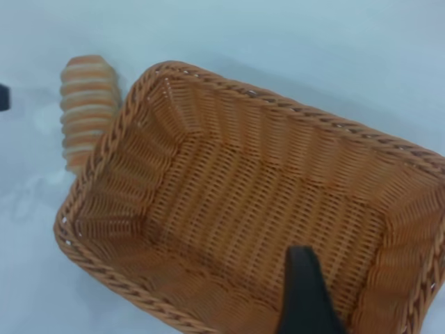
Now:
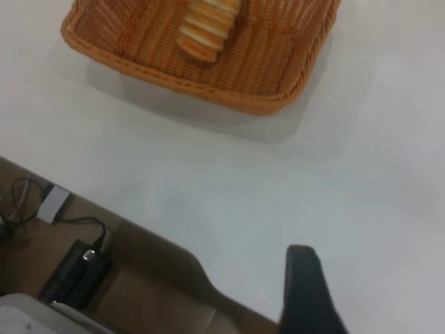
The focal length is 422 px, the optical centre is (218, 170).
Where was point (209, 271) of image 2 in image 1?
out of view
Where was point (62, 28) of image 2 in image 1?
[56, 225]
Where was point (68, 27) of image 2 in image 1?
[64, 220]
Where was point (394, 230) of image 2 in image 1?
out of view
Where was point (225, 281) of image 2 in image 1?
out of view
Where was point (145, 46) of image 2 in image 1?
[175, 209]
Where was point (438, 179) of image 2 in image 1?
out of view
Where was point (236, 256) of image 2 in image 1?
out of view
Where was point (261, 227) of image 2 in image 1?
out of view
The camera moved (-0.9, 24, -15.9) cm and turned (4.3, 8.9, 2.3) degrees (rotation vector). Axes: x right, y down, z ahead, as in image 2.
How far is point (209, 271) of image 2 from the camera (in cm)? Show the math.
In image 1: out of view, so can't triangulate
Depth ≈ 46.7 cm
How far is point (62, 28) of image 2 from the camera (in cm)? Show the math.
In image 1: (56, 225)
Lens distortion: small
Corrected for the turn = (56, 225) rotated by (-4.3, -8.9, -2.3) degrees = (-24, 272)
Disparity in y = 272 − 28 = 244 px
Pixels from centre = 272 − 170 = 102 px
Depth = (focal length × move down − pixels from centre × move ahead) / disparity = (422 × 24 − 102 × (-15.9)) / 244 = (10128 − (-1621.8)) / 244 = 11749.8 / 244 = 48.2 cm
